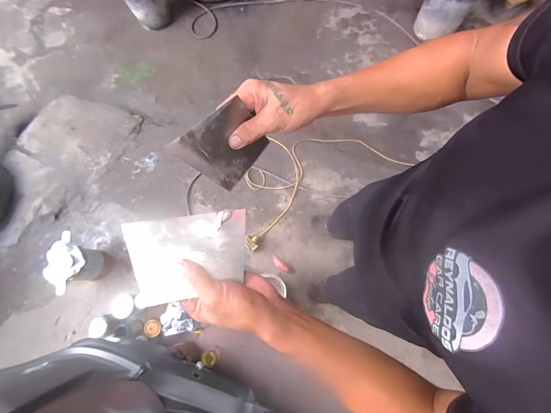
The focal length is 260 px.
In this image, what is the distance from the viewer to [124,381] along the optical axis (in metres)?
0.750

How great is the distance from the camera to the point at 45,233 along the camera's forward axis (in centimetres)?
143.3

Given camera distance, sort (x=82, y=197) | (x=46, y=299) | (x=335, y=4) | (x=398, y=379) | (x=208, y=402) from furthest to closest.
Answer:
(x=335, y=4)
(x=82, y=197)
(x=46, y=299)
(x=208, y=402)
(x=398, y=379)

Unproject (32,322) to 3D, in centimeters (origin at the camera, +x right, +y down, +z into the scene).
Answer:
(-122.1, 58.4, 129.8)

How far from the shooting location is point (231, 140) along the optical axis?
0.330m

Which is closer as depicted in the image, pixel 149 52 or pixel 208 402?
pixel 208 402

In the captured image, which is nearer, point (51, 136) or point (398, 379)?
point (398, 379)

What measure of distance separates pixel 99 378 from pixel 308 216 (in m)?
1.068

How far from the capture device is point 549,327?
0.548 ft

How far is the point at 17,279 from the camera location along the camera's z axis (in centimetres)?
137.0

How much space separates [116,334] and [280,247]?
2.785 feet

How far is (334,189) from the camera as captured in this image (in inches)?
58.15

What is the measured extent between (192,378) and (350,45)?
201.8 centimetres

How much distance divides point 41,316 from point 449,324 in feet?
5.826

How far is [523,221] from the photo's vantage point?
18.5 centimetres

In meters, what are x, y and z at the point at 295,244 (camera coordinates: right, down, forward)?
(0.107, 0.201, 1.387)

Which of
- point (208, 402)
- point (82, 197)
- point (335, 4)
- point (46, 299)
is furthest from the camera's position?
point (335, 4)

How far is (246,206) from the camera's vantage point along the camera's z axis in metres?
1.458

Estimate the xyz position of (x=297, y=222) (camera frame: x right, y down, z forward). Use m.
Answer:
(0.120, 0.088, 1.428)

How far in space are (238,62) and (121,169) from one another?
105.2 cm

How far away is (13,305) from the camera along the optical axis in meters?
1.333

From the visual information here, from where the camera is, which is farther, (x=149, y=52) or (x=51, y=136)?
(x=149, y=52)

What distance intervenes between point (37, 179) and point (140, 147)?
0.631 meters
